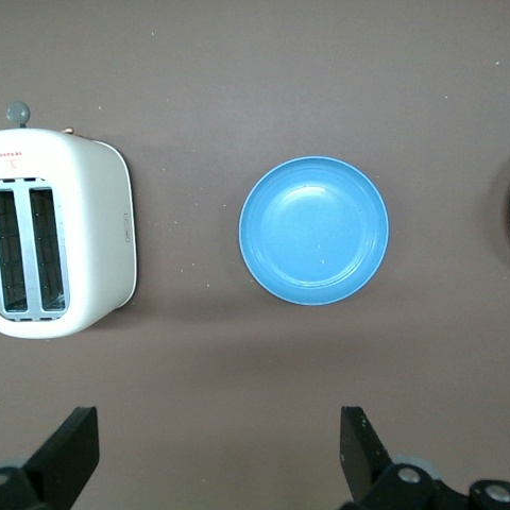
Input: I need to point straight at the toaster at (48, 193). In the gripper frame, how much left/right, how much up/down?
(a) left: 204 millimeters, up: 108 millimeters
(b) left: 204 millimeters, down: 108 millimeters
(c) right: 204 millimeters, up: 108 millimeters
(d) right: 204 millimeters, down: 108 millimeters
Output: (a) left: 204 millimeters, up: 108 millimeters
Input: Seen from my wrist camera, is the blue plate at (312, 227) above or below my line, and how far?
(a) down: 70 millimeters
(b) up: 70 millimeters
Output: (b) up: 70 millimeters
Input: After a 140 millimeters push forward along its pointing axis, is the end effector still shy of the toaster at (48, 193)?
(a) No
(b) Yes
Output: (b) Yes
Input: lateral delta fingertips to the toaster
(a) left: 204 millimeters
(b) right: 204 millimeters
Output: (a) left: 204 millimeters
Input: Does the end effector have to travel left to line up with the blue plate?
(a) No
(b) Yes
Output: (a) No
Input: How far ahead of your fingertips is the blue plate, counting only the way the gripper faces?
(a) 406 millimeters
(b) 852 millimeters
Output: (a) 406 millimeters
